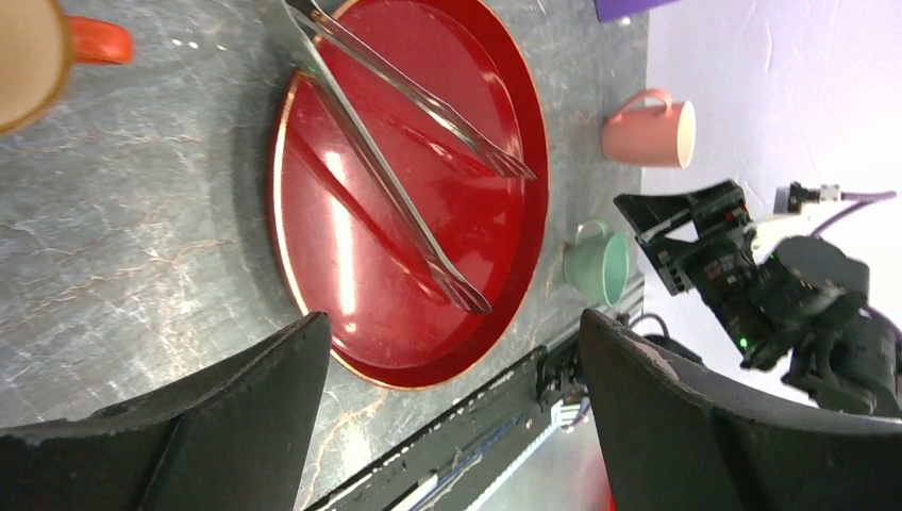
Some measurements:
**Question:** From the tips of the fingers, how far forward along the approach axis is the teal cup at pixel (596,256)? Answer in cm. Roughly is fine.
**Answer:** About 26 cm.

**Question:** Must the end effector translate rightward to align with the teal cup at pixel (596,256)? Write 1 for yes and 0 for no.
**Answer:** 1

